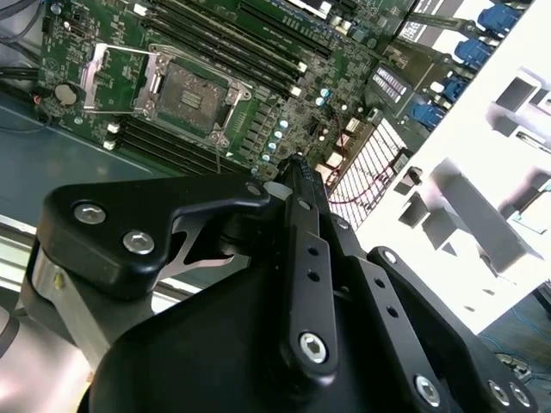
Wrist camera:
Q: Farther one, the empty socket at pixel column 194, row 94 or pixel column 354, row 280?
A: The empty socket at pixel column 194, row 94, it's more distant.
Q: Along the viewing direction, how far away is pixel column 157, row 173?
A: Its depth is about 14.9 inches.
Q: What margin of depth does pixel column 294, row 13 have over pixel column 260, row 331?
A: 8.7 inches.
Q: Now find how far pixel column 294, row 13 is from the empty socket at pixel column 194, row 94.
A: I'd say 4.6 inches.
Q: I need to know which is nearer the camera, pixel column 419, row 378 or pixel column 333, row 78.
A: That's pixel column 419, row 378.
Q: How far does the camera sit from pixel column 77, row 47?
A: Approximately 12.4 inches.
